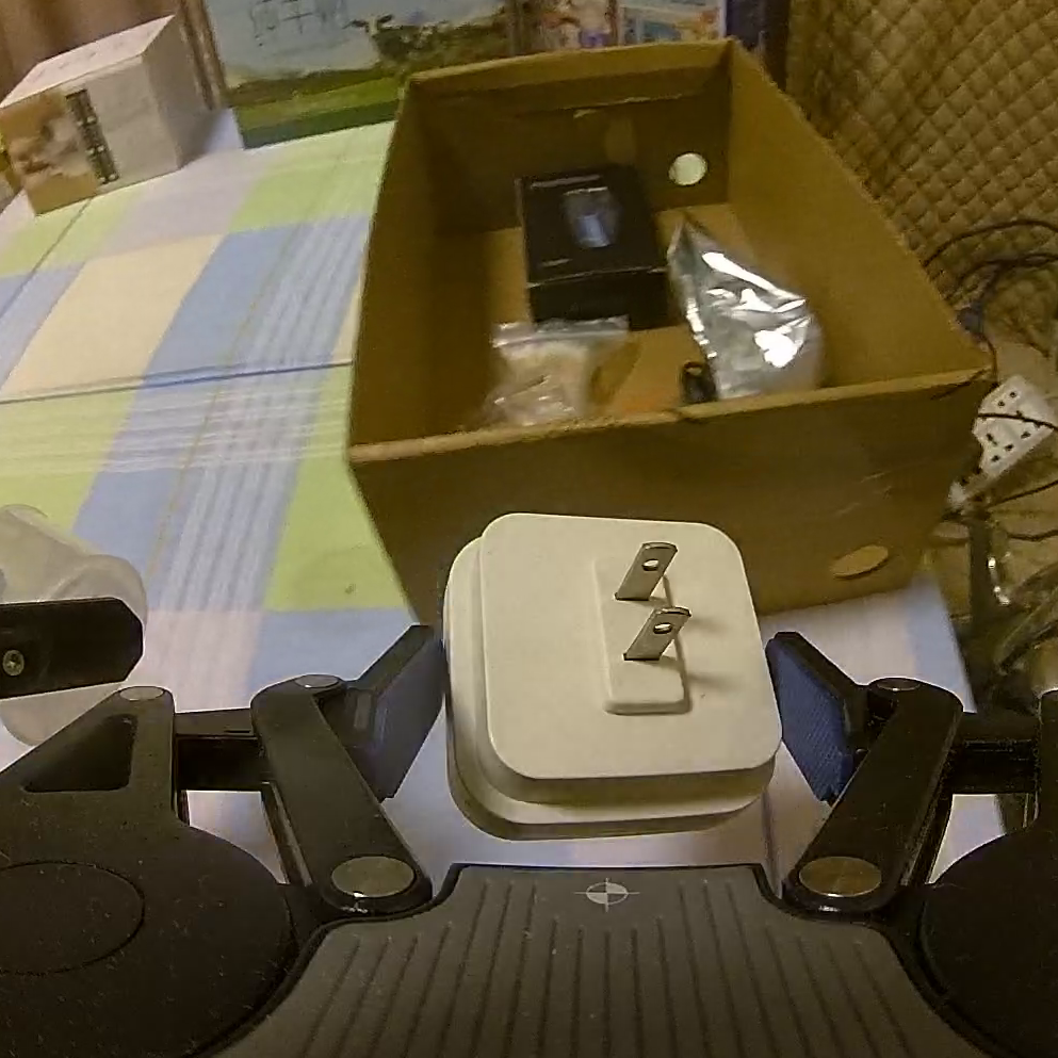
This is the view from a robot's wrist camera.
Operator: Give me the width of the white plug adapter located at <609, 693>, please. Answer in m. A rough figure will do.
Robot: Close to 0.05 m.
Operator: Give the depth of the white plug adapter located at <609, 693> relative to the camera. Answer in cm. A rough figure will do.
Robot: The white plug adapter located at <609, 693> sits about 12 cm away.
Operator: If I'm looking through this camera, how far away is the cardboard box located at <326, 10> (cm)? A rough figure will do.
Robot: Approximately 60 cm.
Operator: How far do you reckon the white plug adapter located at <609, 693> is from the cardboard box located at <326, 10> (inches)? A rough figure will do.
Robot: Looks like 27 in.
